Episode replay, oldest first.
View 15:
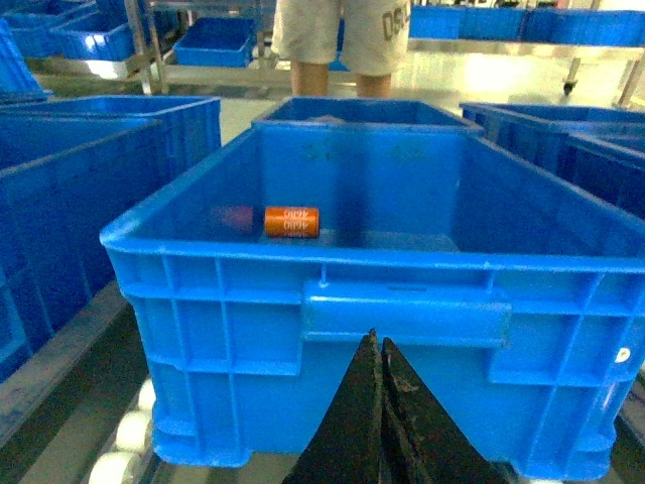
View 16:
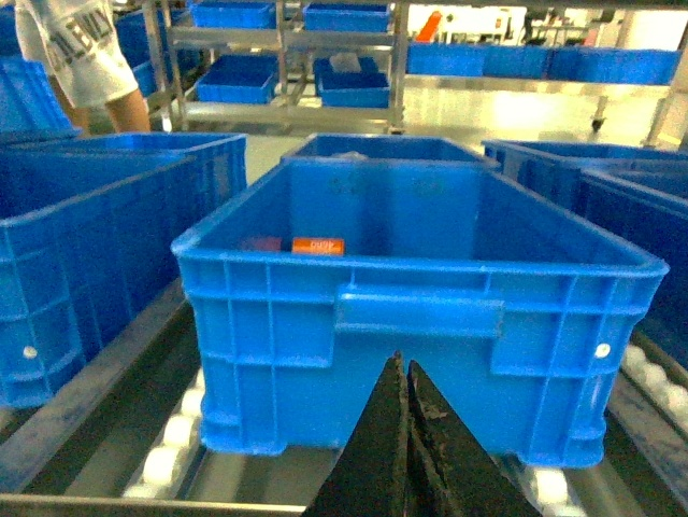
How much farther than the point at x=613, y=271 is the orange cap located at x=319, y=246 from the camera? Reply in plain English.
About 14.1 inches.
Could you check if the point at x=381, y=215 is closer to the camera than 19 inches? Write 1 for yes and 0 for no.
0
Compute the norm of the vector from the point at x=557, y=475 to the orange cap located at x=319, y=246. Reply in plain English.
The distance is about 15.8 inches.
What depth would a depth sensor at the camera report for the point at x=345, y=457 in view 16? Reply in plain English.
It's 2.6 inches away.
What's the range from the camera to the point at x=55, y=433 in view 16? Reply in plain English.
12.3 inches.
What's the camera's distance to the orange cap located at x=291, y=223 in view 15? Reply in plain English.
Its depth is about 21.9 inches.
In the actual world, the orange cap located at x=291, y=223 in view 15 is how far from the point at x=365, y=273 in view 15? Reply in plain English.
Looks like 14.4 inches.
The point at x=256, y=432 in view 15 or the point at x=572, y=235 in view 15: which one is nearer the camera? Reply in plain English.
The point at x=256, y=432 in view 15 is in front.
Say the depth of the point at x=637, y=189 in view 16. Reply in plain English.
About 20.4 inches from the camera.
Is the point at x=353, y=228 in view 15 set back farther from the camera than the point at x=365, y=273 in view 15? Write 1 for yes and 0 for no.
1
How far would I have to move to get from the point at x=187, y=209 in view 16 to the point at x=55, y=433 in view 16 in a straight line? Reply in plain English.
Around 16.5 inches.
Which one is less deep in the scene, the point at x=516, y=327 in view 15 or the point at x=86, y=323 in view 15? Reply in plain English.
Closer: the point at x=516, y=327 in view 15
